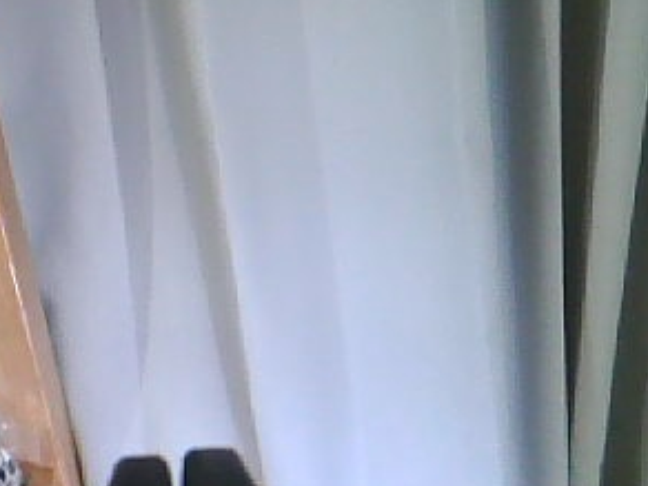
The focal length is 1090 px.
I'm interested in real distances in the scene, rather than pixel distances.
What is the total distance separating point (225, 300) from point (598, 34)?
408 millimetres

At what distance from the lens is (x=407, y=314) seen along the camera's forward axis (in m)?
1.00

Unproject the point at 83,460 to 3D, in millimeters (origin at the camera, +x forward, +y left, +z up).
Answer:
(1009, 224, -204)

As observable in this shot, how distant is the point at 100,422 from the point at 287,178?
0.962 ft

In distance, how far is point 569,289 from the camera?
116.1 cm

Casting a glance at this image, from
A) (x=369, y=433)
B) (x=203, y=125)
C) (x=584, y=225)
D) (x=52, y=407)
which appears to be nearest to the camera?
(x=203, y=125)

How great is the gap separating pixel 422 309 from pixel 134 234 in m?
0.26

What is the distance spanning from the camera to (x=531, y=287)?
1133 millimetres

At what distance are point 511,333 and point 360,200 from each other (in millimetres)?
283

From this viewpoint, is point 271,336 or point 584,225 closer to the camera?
point 271,336

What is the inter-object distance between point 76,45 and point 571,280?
1.816ft

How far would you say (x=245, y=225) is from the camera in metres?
0.91

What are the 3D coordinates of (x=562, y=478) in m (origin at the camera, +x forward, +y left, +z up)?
(1.256, -0.257, -0.258)

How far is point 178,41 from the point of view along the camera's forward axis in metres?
0.85

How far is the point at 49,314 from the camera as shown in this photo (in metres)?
0.96

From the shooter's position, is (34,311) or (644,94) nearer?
(34,311)

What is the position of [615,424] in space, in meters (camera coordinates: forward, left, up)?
(1.306, -0.324, -0.206)

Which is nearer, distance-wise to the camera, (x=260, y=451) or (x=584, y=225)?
(x=260, y=451)

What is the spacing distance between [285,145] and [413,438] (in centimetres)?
31.2

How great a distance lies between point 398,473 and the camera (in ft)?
3.46

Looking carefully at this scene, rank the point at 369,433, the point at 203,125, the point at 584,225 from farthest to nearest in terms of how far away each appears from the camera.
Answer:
the point at 584,225 > the point at 369,433 > the point at 203,125

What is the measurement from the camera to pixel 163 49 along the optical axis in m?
0.88

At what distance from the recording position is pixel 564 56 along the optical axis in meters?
1.06
